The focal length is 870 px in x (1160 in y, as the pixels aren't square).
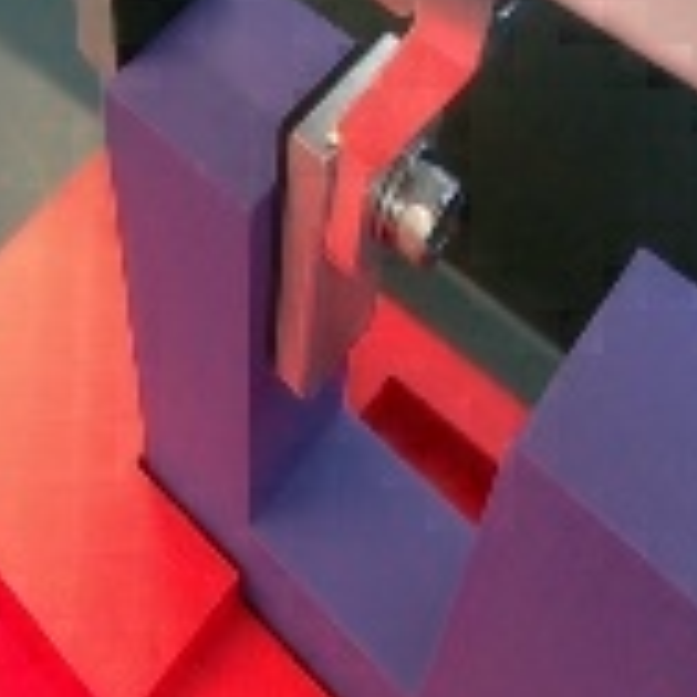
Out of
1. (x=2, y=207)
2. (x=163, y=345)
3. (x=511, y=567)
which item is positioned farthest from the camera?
(x=2, y=207)

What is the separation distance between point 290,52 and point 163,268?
33 millimetres

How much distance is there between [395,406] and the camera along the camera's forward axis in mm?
204

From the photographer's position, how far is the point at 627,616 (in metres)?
0.107

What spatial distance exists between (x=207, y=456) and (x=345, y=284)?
1.87 inches

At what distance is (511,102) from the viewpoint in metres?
0.261

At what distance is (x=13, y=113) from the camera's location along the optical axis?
315 millimetres

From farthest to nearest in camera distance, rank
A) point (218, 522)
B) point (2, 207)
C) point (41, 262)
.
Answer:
point (2, 207) > point (41, 262) > point (218, 522)

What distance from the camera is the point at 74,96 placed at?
0.320 metres

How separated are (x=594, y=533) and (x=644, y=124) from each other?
0.157 m

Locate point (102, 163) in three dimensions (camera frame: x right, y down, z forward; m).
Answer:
(-0.067, -0.038, 0.230)

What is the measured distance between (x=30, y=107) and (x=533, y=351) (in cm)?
19.3

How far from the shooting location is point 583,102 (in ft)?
0.818

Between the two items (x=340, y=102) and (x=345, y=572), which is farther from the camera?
(x=345, y=572)

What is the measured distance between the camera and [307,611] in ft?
0.561

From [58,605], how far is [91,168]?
98mm

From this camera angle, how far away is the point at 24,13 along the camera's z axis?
343mm

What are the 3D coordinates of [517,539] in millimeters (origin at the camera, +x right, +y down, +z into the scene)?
(21, 18, 114)

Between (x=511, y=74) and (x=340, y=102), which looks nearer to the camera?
(x=340, y=102)

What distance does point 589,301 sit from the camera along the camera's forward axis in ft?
0.870

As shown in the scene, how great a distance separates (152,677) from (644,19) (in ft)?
0.416

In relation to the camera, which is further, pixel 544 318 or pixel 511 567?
pixel 544 318

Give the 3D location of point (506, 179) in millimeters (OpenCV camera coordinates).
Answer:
(45, -37, 269)
